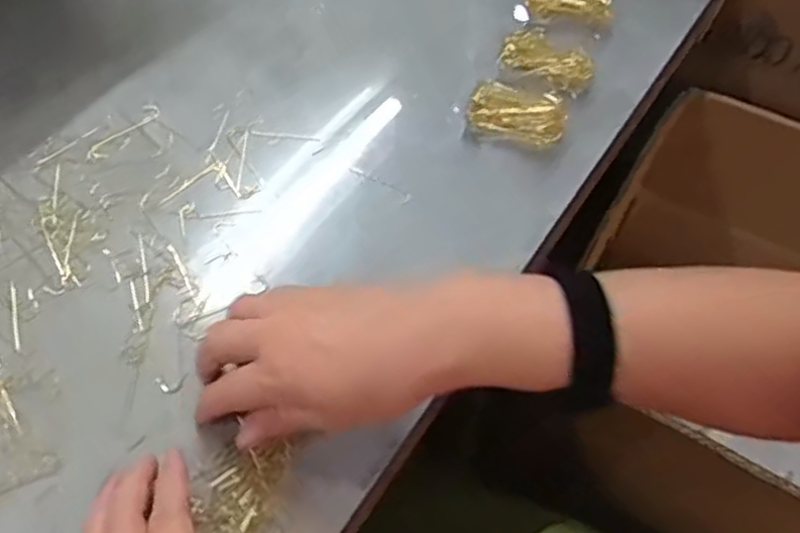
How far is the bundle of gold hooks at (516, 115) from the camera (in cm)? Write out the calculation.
Endpoints: (467, 105), (565, 127)
Actual size: about 7.6 cm
Size in the image = sqrt((565 - 467)^2 + (127 - 105)^2) = 100 px
Focal length: about 730 px
Depth = focal length * actual size / size in the image = 730 * 7.6 / 100 = 55.5 cm
